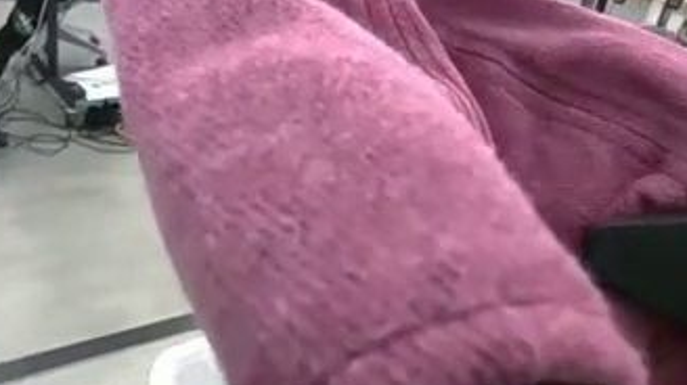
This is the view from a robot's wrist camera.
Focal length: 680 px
(1) Out of the point at (x=422, y=111) and the point at (x=11, y=185), which one is the farther away?
Solution: point at (x=11, y=185)
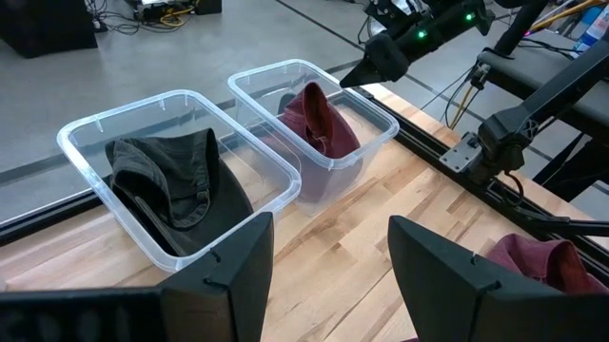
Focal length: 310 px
(2) Out of the point at (x=34, y=88) and the point at (x=363, y=264), which one is the farther away?
Solution: point at (x=34, y=88)
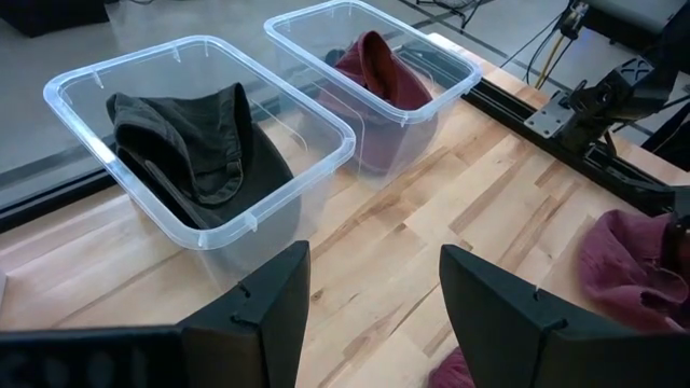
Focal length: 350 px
(3) Out of the point at (x=515, y=336) and the point at (x=240, y=241), which one is the farther away?
Solution: point at (x=240, y=241)
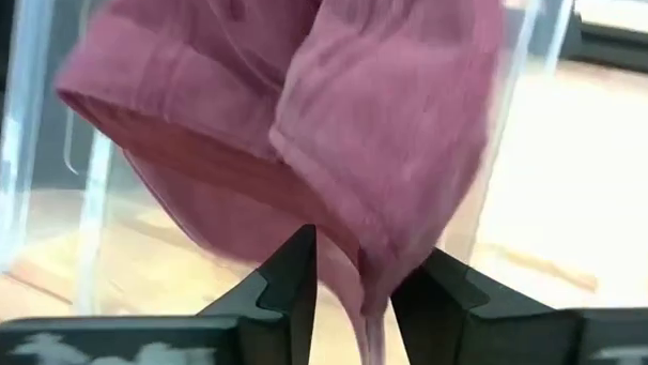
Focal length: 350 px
(4) Out of the point at (x=117, y=96) and the point at (x=590, y=34), which one is the farther away?
Solution: point at (x=590, y=34)
